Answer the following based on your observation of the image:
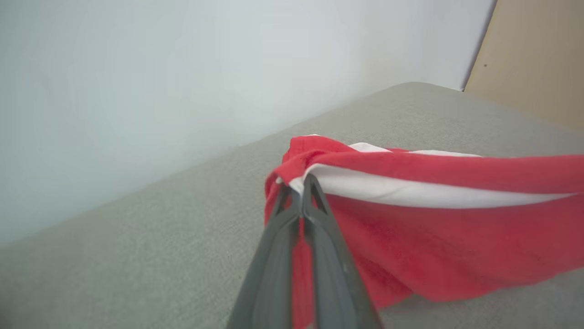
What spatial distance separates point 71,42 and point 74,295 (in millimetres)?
356

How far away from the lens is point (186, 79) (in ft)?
1.391

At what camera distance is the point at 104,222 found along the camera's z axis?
10.50 inches

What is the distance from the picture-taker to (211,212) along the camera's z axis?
0.264 metres

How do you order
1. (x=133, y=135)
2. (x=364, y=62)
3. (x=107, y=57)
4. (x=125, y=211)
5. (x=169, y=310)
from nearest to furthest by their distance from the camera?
1. (x=169, y=310)
2. (x=125, y=211)
3. (x=107, y=57)
4. (x=133, y=135)
5. (x=364, y=62)

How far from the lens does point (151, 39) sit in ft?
1.198

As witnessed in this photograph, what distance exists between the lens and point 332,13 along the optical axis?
543 millimetres

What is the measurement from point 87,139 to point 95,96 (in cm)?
7.6

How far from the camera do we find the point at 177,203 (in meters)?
0.283

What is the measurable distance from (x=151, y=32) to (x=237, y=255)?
0.397 meters

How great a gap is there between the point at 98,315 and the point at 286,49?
1.827 feet

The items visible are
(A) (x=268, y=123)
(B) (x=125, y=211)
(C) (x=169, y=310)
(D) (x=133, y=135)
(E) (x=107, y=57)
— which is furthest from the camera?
(A) (x=268, y=123)

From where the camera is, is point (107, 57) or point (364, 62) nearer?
point (107, 57)

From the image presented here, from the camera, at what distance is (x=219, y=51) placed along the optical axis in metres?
0.437

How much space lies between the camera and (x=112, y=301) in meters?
0.186

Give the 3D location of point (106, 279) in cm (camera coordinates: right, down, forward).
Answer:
(-17.8, 10.1, 20.2)

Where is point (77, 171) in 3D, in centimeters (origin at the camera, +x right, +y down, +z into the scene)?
(-38.8, -0.5, 38.3)

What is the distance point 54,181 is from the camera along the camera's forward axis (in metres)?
0.368

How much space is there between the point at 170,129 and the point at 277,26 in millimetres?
320

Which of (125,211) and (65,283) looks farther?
(125,211)

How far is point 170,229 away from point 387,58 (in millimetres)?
801

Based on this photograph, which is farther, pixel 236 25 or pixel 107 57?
pixel 236 25

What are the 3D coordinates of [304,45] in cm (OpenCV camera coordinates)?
(2.9, -31.5, 54.0)
